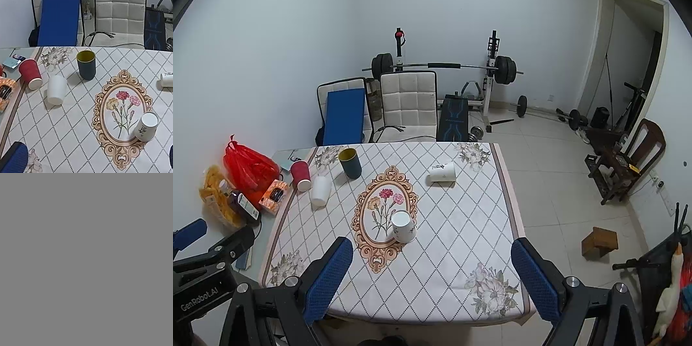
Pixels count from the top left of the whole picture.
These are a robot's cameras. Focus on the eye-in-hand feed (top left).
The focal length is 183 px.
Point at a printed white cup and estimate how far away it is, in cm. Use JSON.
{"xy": [146, 127], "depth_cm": 52.1}
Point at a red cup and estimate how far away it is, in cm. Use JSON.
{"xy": [30, 74], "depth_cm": 70.1}
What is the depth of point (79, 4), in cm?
126.4
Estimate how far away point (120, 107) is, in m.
0.659
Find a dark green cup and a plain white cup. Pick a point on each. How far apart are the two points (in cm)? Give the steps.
Dark green cup: pixel (86, 65), depth ~ 68.4 cm
Plain white cup: pixel (56, 89), depth ~ 65.4 cm
Gap in the image plane ~ 14.4 cm
Depth gap = 68.4 - 65.4 = 3.0 cm
Straight-line distance = sqrt(gap in the image plane**2 + depth gap**2) = sqrt(14.4**2 + 3.0**2) = 14.7 cm
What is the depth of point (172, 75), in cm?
67.0
